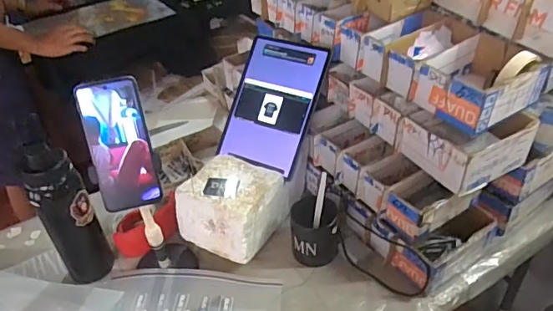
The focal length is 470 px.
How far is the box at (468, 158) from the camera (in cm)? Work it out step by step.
Opposite edges: (397, 148), (529, 150)
True size across the line of sight ≈ 20.8 cm
Apparent size = √((529 − 397)² + (150 − 148)²) = 132 px
Depth = focal length × true size ÷ apparent size = 470 × 20.8 ÷ 132 = 74.1 cm
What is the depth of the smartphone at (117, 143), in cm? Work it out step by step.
Opposite edges: (103, 80), (133, 208)
True size across the line of sight ≈ 17.0 cm
Apparent size = √((133 − 103)² + (208 − 80)²) = 131 px
Depth = focal length × true size ÷ apparent size = 470 × 17.0 ÷ 131 = 61.0 cm
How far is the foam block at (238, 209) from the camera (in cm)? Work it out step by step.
Opposite edges: (176, 209), (289, 209)
True size across the line of sight ≈ 20.0 cm
Apparent size = 289 − 176 = 113 px
Depth = focal length × true size ÷ apparent size = 470 × 20.0 ÷ 113 = 83.2 cm
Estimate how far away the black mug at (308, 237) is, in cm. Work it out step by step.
Opposite edges: (310, 194), (314, 267)
True size across the line of sight ≈ 12.7 cm
Apparent size = √((314 − 310)² + (267 − 194)²) = 73 px
Depth = focal length × true size ÷ apparent size = 470 × 12.7 ÷ 73 = 81.8 cm
